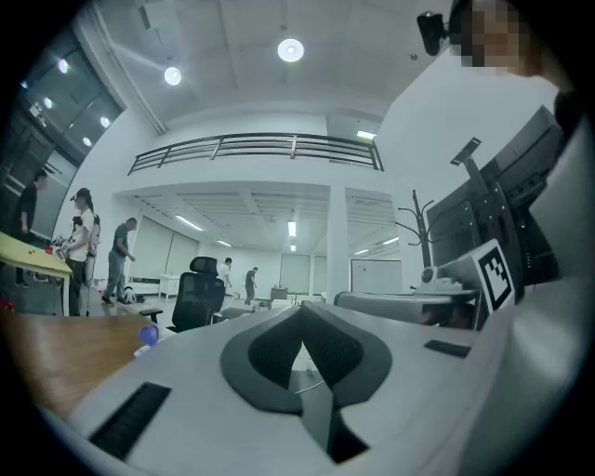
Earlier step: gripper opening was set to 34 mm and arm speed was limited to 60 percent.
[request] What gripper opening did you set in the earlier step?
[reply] 34 mm.
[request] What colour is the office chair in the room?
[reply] Black.
[request] Say which is more distant from the camera: the railed balcony located at <260, 147> or the spot at pixel <346, 236>. Answer in JSON.
[reply] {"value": "railed balcony located at <260, 147>"}
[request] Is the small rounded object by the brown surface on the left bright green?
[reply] No, it's bluish-purple.
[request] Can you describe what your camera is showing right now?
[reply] A fisheye view of a large, bright indoor room with a high ceiling, an upper level behind a railing, an office chair, and several people standing in the background.
